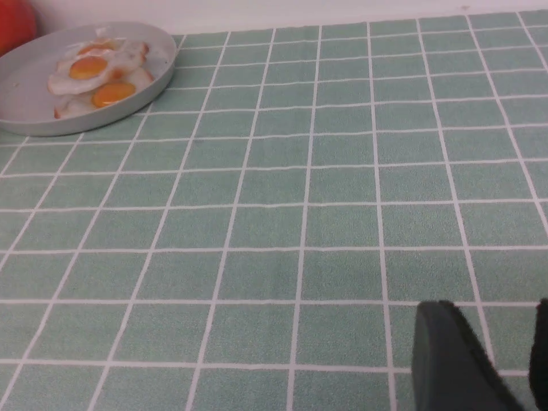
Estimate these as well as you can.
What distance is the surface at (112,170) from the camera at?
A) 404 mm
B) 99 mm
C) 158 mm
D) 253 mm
A
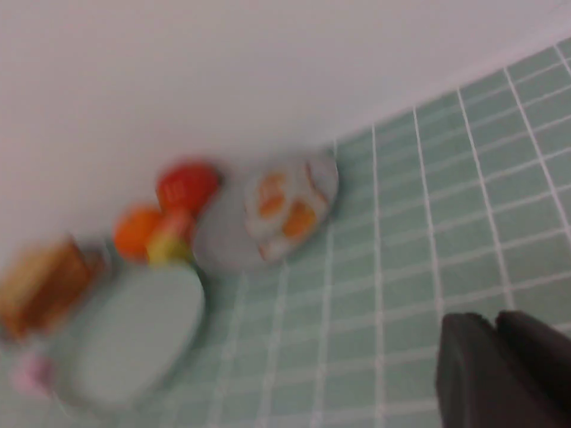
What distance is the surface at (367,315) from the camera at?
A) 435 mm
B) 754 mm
A
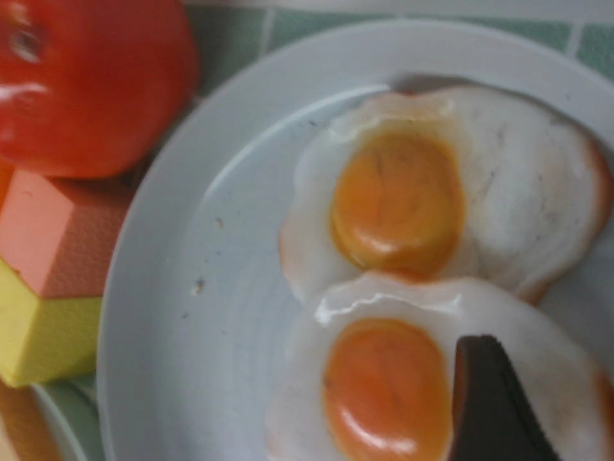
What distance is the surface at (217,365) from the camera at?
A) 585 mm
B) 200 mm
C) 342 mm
B
